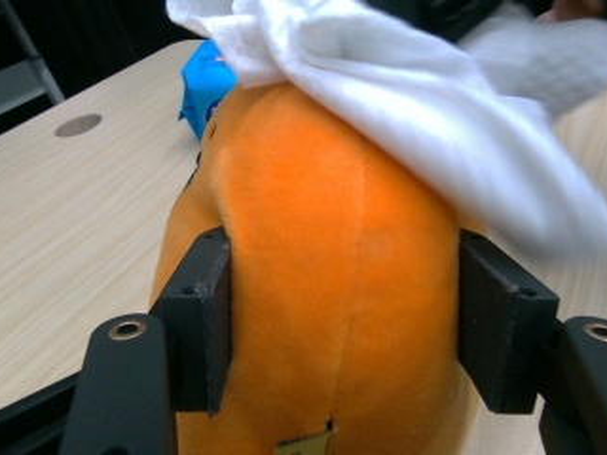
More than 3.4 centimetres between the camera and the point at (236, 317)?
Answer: Yes
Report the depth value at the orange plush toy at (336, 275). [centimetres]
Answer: 7.6 centimetres
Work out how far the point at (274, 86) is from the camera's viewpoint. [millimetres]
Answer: 89 millimetres
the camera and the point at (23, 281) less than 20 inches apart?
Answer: Yes
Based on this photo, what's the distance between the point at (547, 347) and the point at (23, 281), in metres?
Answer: 0.295 metres
